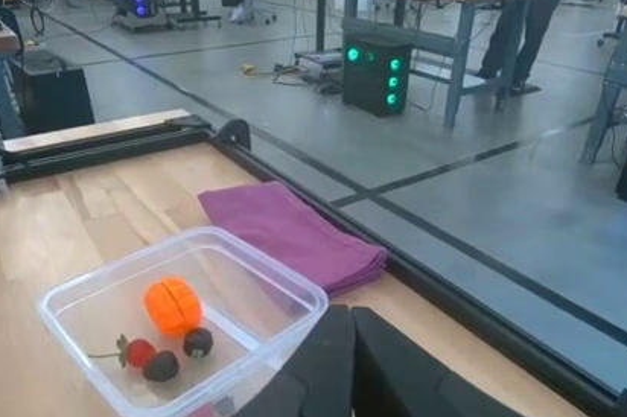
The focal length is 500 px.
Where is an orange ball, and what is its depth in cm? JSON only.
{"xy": [172, 303], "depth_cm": 40.8}
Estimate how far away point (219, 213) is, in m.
0.58
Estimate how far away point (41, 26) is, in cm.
543.9
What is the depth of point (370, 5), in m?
3.65
